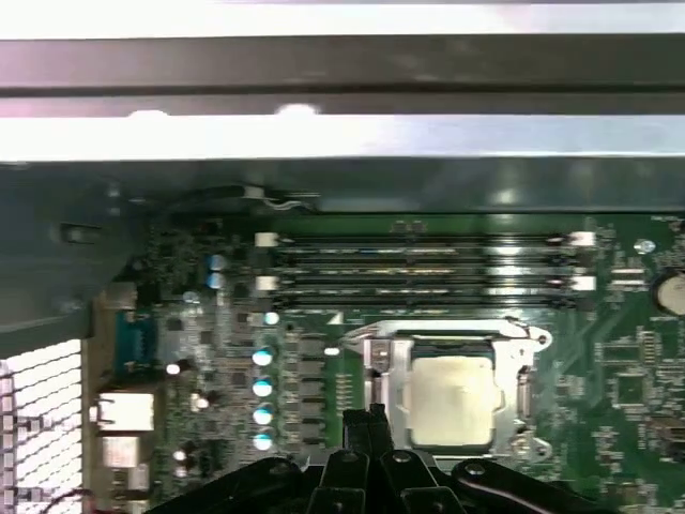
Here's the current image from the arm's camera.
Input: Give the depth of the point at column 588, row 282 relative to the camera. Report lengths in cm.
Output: 19cm.
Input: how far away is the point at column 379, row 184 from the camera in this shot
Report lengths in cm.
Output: 16cm.
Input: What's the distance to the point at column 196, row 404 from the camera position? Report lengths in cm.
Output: 21cm.
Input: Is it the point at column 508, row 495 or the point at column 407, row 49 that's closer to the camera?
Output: The point at column 407, row 49.
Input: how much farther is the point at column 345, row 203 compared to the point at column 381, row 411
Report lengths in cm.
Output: 6cm.
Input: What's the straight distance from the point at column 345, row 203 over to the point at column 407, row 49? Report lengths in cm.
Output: 14cm.
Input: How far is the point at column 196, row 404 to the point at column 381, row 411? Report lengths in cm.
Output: 11cm.
